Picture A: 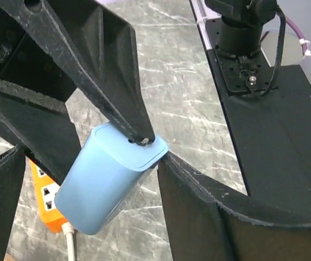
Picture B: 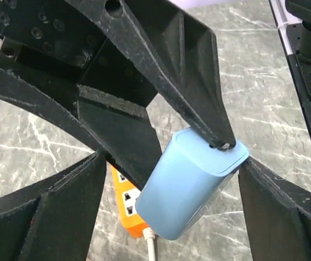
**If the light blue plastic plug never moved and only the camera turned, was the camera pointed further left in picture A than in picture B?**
no

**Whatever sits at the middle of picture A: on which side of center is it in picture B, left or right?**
right

